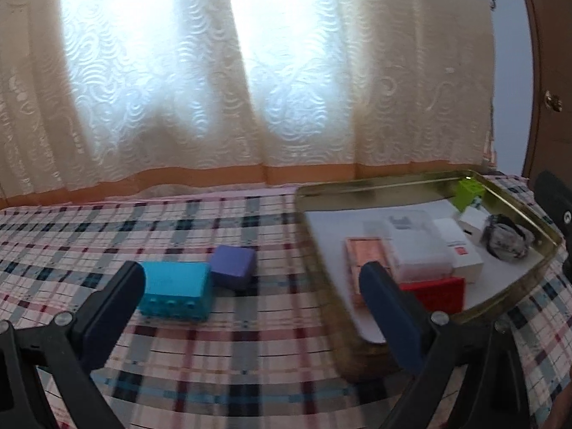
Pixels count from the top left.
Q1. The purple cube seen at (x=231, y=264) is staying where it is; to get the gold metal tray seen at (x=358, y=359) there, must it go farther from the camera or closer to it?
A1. farther

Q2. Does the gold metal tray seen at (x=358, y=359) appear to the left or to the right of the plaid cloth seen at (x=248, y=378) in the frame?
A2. right

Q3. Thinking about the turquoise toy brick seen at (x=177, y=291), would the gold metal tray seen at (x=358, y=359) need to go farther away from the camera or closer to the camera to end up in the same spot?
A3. farther

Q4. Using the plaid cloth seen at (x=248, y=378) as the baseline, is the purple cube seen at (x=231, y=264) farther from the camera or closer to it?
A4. farther

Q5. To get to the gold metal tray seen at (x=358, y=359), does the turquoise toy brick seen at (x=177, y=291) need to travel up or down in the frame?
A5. down

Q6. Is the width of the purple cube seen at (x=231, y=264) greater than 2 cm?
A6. Yes

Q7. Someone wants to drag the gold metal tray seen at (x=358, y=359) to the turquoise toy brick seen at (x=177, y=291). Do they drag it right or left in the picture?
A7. left

